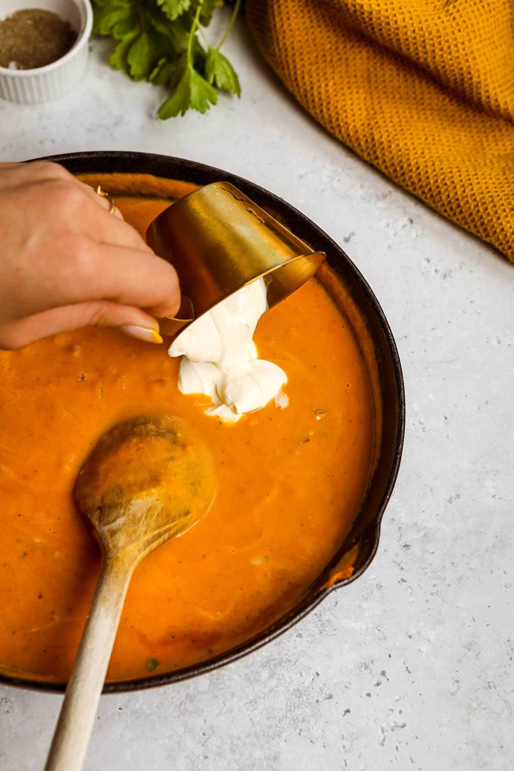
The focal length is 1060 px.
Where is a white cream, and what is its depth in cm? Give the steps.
Pixel: (228, 355)
Edge pixels: (226, 419), (234, 292)
Apparent size = √((234 − 226)² + (419 − 292)²) = 127 px
Actual size ≈ 6.7 cm
Depth = focal length × actual size ÷ apparent size = 1060 × 6.7 ÷ 127 = 55.9 cm
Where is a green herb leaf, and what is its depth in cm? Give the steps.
Pixel: (176, 100)
Edge pixels: (165, 119), (188, 67)
Apparent size = √((188 − 165)² + (119 − 67)²) = 57 px
Actual size ≈ 3.4 cm
Depth = focal length × actual size ÷ apparent size = 1060 × 3.4 ÷ 57 = 63.2 cm
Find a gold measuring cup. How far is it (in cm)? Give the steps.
Pixel: (226, 250)
Edge pixels: (148, 242), (324, 259)
Apparent size = √((324 − 148)² + (259 − 242)²) = 177 px
Actual size ≈ 8.7 cm
Depth = focal length × actual size ÷ apparent size = 1060 × 8.7 ÷ 177 = 52.1 cm
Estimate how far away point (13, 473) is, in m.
0.549
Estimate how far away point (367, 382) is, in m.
0.584
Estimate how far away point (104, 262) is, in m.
0.455
